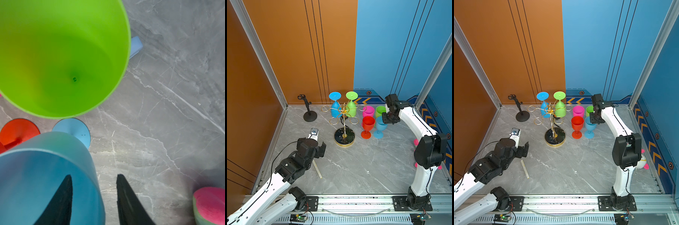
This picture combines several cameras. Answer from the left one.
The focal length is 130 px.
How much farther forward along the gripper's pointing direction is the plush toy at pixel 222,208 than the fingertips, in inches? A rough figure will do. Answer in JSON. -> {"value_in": 2}
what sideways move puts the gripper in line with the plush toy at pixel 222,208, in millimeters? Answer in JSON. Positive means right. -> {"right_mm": 190}
